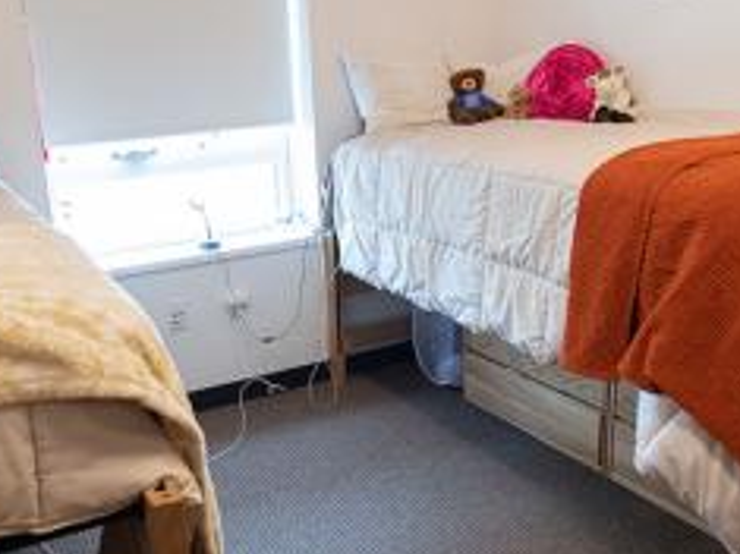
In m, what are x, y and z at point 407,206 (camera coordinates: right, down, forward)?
(0.11, -0.23, 2.61)

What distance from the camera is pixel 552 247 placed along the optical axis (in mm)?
2012

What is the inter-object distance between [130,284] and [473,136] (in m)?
1.30

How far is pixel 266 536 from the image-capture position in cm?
223

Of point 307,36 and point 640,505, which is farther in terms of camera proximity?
point 307,36

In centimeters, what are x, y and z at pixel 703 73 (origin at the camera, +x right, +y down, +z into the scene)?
(107, -66, 268)

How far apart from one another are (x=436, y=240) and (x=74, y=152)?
136 centimetres

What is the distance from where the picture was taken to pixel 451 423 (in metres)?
2.90

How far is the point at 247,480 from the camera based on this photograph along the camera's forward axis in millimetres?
2528

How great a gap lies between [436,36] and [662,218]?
6.39 ft

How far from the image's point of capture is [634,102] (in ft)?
9.53

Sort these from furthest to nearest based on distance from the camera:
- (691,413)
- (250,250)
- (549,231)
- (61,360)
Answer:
(250,250) > (549,231) > (691,413) > (61,360)

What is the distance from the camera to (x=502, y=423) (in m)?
2.87

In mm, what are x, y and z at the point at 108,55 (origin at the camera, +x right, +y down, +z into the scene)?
(-943, -796, 2775)

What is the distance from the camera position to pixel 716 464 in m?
1.58

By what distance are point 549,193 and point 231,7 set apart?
1.59 m

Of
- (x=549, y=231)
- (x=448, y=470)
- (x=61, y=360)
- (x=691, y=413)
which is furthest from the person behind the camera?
(x=448, y=470)

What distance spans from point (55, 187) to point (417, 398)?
1571 mm

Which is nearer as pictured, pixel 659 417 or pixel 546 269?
pixel 659 417

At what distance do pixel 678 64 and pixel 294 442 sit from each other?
1.82 m

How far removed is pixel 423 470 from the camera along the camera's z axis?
2569 millimetres

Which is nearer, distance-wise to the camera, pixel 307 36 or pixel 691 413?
pixel 691 413

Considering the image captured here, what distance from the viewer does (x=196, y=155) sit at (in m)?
3.10
